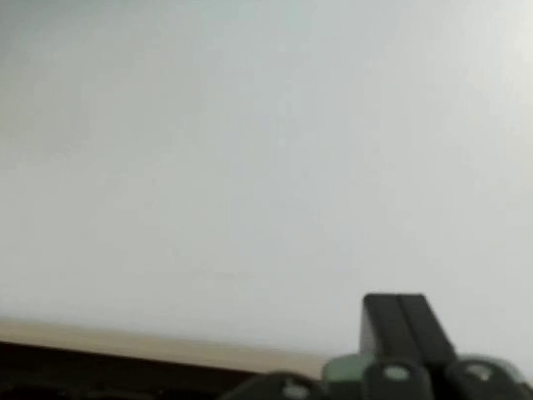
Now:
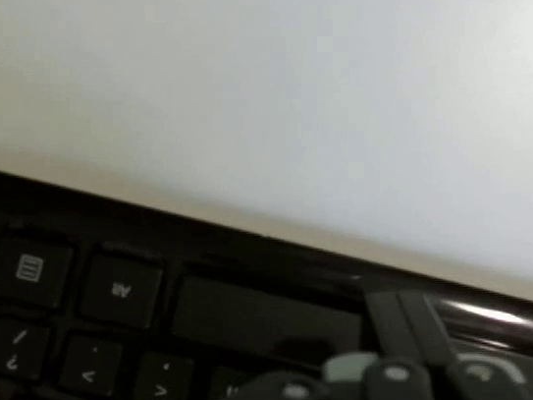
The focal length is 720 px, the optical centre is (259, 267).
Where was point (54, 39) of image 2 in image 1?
[104, 221]
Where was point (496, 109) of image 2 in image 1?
[500, 233]
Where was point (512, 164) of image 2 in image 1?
[520, 281]
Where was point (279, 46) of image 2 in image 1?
[300, 202]
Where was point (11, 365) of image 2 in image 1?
out of view
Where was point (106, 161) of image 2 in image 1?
[161, 323]
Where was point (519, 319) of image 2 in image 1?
out of view
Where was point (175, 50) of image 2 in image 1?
[209, 217]
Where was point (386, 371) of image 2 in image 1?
on the gripper
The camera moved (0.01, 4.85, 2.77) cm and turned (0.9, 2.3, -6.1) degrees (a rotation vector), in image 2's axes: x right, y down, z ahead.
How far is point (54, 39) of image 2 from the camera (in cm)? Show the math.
Match in image 1: (104, 221)
Lens distortion: small
Corrected for the turn = (104, 221) rotated by (-0.9, -2.3, 6.1) degrees = (79, 214)
Parallax in y = 214 - 39 = 175 px
Pixels from centre = 214 - 267 = -53 px
Depth = (focal length · move down - pixels from centre · move ahead) / parallax = (720 · 4.85 - (-53) · 2.77) / 175 = (3492 - (-146.81)) / 175 = 3638.81 / 175 = 20.8 cm
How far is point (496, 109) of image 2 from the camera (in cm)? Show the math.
Match in image 1: (500, 233)
Lens distortion: small
Corrected for the turn = (500, 233) rotated by (-0.9, -2.3, 6.1) degrees = (470, 269)
Parallax in y = 269 - 109 = 160 px
Pixels from centre = 269 - 267 = 2 px
Depth = (focal length · move down - pixels from centre · move ahead) / parallax = (720 · 4.85 - 2 · 2.77) / 160 = (3492 - 5.54) / 160 = 3486.46 / 160 = 21.8 cm
